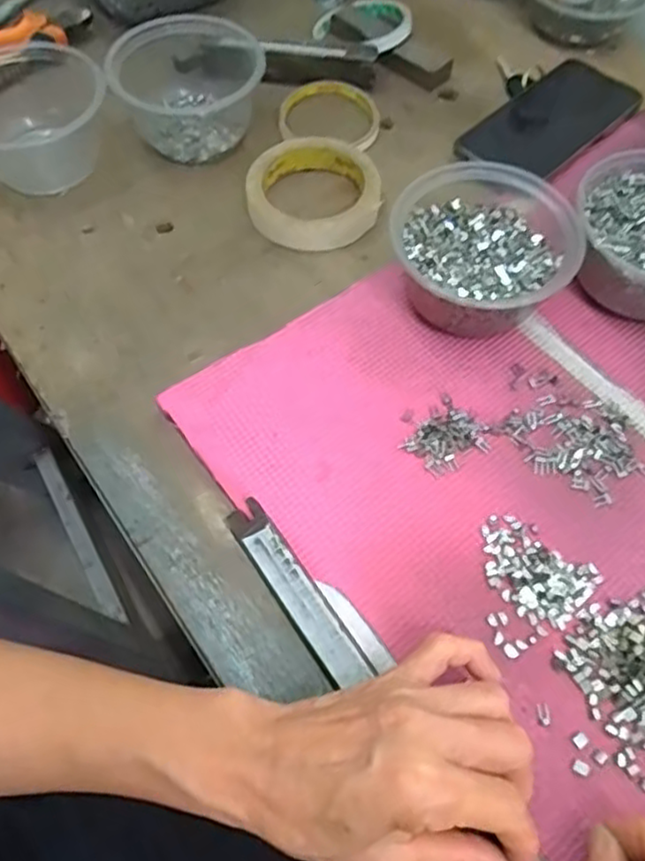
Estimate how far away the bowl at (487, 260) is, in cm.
44.6
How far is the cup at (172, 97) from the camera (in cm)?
54.0
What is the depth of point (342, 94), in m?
0.556
